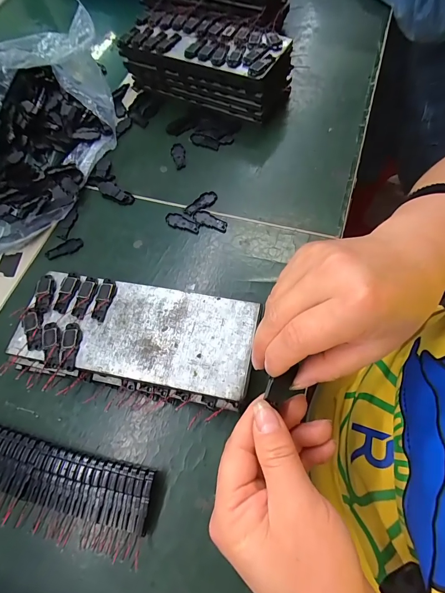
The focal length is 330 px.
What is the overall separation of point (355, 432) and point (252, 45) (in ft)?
1.373

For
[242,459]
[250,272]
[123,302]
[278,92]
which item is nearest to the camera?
[242,459]

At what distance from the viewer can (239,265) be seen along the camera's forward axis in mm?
315

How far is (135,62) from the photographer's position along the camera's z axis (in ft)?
1.366

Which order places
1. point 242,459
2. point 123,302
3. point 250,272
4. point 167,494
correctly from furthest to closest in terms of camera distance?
point 250,272 > point 123,302 > point 167,494 > point 242,459

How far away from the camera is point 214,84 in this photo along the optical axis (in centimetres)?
38.2

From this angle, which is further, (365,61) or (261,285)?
(365,61)

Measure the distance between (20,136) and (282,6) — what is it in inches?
16.12

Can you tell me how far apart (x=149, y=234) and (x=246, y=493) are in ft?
0.837

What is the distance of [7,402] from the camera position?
27.8 centimetres

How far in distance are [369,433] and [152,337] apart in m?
0.201

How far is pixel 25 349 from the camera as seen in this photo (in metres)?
0.266

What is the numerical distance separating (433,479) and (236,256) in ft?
0.735

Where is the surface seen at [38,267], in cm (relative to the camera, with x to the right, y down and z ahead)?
(-19.0, -3.0, 33.8)

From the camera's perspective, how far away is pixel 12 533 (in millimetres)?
235

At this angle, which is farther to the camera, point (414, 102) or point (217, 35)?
point (414, 102)

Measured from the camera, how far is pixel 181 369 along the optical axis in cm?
24.8

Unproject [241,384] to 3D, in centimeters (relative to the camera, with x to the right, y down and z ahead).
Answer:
(1.4, 6.5, 24.0)

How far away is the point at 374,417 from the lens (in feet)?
0.924

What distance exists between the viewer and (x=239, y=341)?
25.4cm

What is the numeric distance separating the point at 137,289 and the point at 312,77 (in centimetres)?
37.3

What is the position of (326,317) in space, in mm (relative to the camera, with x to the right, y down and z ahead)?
(52, 11, 164)

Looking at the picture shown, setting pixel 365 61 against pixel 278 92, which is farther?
pixel 365 61
